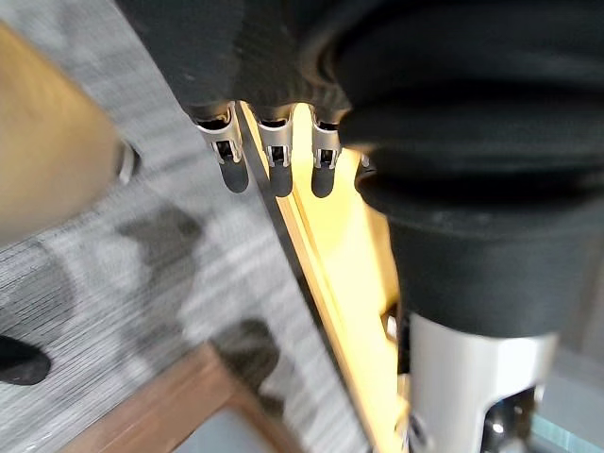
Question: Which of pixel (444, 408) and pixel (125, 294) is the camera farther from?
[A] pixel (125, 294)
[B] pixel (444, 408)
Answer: A

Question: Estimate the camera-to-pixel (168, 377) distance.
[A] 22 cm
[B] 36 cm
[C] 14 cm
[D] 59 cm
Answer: D

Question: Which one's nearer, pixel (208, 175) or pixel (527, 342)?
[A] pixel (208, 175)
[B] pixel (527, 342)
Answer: B

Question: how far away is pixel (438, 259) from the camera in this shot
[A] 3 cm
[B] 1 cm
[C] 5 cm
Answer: C

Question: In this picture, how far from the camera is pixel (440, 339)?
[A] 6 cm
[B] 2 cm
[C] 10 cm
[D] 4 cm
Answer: A

